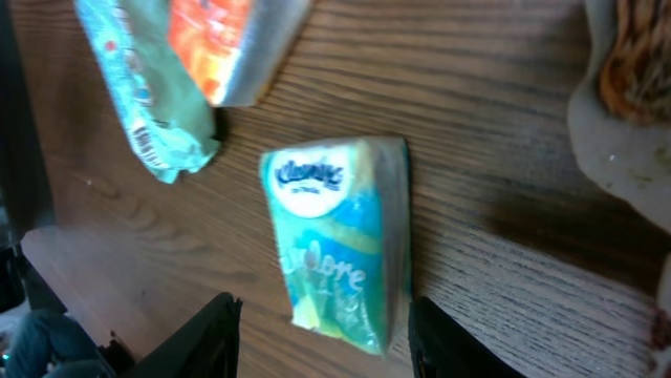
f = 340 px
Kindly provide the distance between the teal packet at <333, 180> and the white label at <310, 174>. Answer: 1 centimeter.
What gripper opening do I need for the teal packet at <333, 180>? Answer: 5 centimeters.
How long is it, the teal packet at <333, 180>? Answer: 7 centimeters.
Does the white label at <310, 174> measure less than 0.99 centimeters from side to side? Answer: No.
